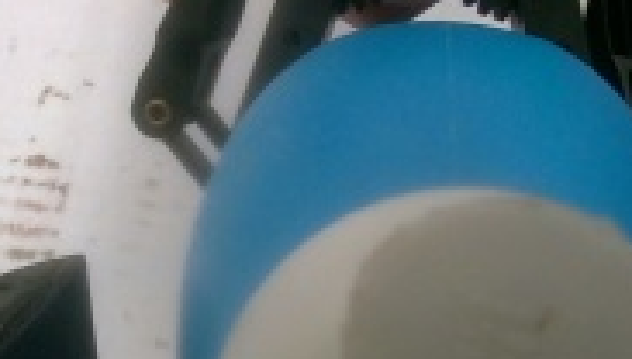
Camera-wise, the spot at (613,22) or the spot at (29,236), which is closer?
spot at (613,22)

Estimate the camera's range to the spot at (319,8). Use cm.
12.2

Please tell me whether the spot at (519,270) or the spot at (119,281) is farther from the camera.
spot at (119,281)

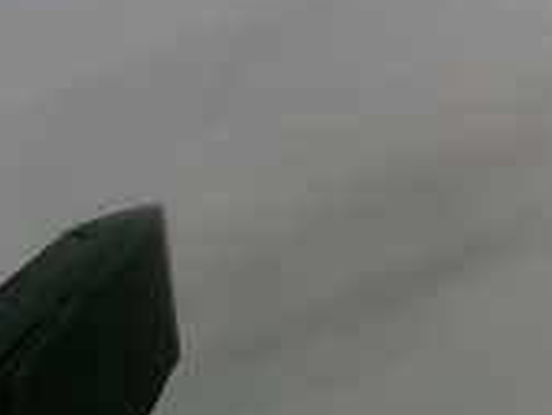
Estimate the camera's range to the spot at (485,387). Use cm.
15.8

